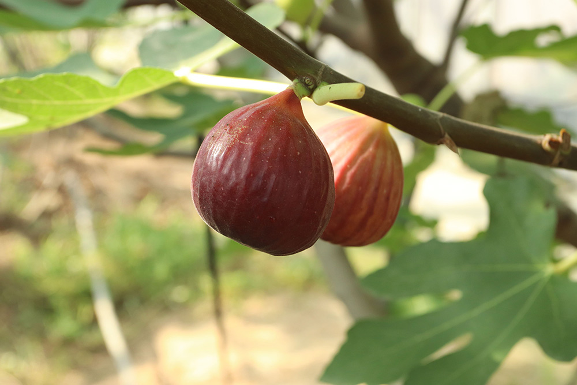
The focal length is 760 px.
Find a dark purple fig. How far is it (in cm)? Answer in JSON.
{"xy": [265, 177], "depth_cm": 27.0}
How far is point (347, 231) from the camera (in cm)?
32.2
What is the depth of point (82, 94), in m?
0.357
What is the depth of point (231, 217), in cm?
27.6
